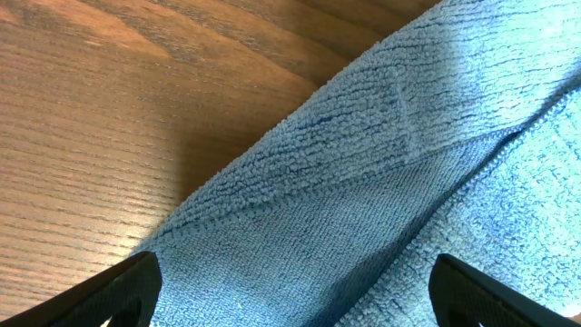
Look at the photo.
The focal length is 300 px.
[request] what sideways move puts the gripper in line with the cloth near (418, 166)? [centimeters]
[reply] 5.9 cm right
